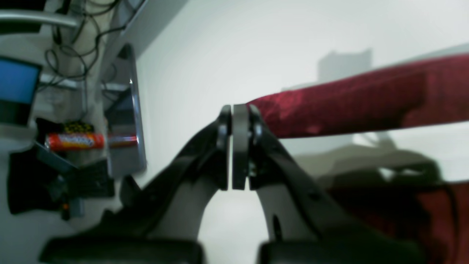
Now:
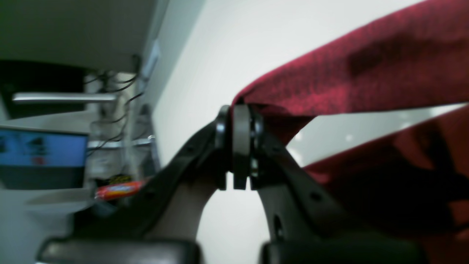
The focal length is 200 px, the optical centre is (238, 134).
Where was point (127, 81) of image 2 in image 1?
[101, 5]
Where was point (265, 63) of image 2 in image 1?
[350, 37]
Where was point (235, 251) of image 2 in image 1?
[237, 251]
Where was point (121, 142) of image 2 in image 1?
[83, 83]
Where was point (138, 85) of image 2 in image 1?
[118, 15]
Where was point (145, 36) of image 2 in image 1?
out of view
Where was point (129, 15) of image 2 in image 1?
out of view
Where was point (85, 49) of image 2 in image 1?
out of view
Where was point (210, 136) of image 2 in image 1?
on the gripper
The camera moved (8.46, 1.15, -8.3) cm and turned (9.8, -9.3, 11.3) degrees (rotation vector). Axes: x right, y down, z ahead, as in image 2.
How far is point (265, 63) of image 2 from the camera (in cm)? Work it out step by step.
Same point in image 1: (350, 37)
Lens distortion: small
With the camera's turn undone = (350, 37) rotated by (-9.8, 9.3, -11.3) degrees = (367, 46)
Parallax in x = 367 - 265 = 102 px
Pixels from centre = 367 - 238 = 129 px
Depth = (focal length × move right - pixels from centre × move ahead) / parallax = (200 × 8.46 - 129 × (-8.3)) / 102 = (1692 - (-1070.7)) / 102 = 2762.7 / 102 = 27.1 cm
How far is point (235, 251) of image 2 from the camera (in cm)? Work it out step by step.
Same point in image 1: (237, 251)
Lens distortion: small
With the camera's turn undone = (237, 251) rotated by (-9.8, 9.3, -11.3) degrees = (302, 300)
Parallax in x = 302 - 235 = 67 px
Pixels from centre = 302 - 238 = 64 px
Depth = (focal length × move right - pixels from centre × move ahead) / parallax = (200 × 8.46 - 64 × (-8.3)) / 67 = (1692 - (-531.2)) / 67 = 2223.2 / 67 = 33.2 cm
